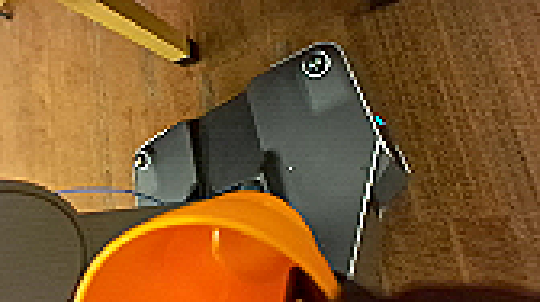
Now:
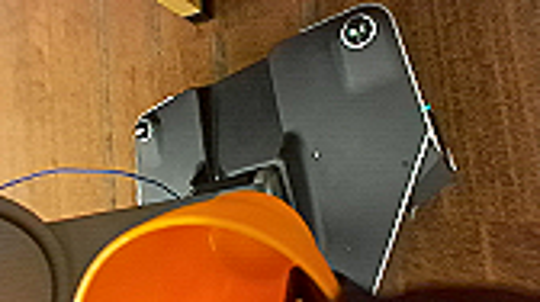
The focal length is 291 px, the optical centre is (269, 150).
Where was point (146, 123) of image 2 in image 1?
[143, 155]
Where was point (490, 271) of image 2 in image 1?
[463, 266]
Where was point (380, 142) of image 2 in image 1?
[342, 152]
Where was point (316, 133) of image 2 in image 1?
[289, 149]
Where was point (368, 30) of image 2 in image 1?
[322, 63]
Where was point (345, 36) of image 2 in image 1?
[306, 69]
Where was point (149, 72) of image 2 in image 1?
[145, 111]
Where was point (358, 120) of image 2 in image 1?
[322, 135]
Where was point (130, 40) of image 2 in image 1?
[126, 84]
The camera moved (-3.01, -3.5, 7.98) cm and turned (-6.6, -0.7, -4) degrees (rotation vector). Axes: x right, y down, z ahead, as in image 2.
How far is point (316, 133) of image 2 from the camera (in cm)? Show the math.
Same point in image 1: (289, 149)
Lens distortion: small
Without the rotation = (289, 149) rotated by (6.6, 0.7, 4) degrees = (294, 117)
Shift in x = 294 - 316 = -22 px
Pixels from centre = 294 - 269 = 25 px
Depth = (focal length * move right - pixels from centre * move ahead) / shift = (291 * (-3.01) - 25 * 7.98) / (-22) = (-875.91 - 199.5) / (-22) = -1075.41 / (-22) = 48.9 cm
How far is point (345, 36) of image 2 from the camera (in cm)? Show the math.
Same point in image 1: (306, 69)
Lens distortion: small
Without the rotation = (306, 69) rotated by (6.6, 0.7, 4) degrees = (318, 34)
Shift in x = 318 - 345 = -27 px
Pixels from centre = 318 - 269 = 49 px
Depth = (focal length * move right - pixels from centre * move ahead) / shift = (291 * (-3.01) - 49 * 7.98) / (-27) = (-875.91 - 391.02) / (-27) = -1266.93 / (-27) = 46.9 cm
